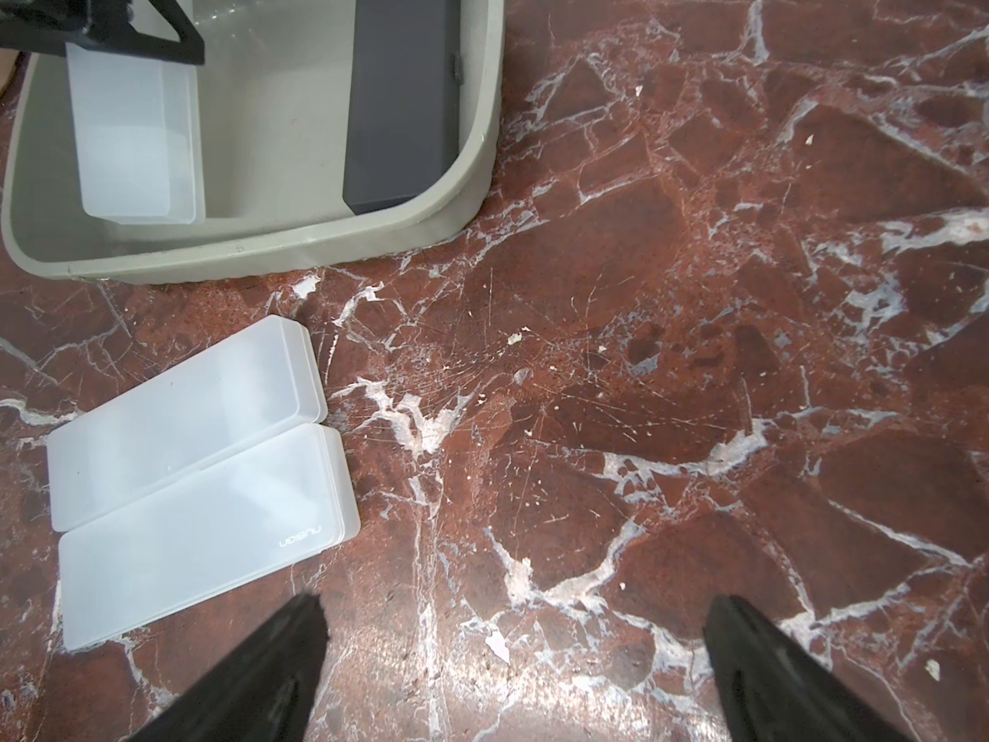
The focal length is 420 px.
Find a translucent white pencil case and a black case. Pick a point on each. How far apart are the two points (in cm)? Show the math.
Translucent white pencil case: at (134, 147), depth ≈ 26.9 cm
Black case: at (403, 96), depth ≈ 26.4 cm
Gap in the image plane ≈ 17.8 cm
Depth gap = 26.9 - 26.4 = 0.5 cm
Distance = sqrt(gap in the image plane^2 + depth gap^2) = sqrt(17.8^2 + 0.5^2) = 17.8 cm
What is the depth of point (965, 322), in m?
0.204
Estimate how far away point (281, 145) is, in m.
0.317
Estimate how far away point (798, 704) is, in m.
0.066
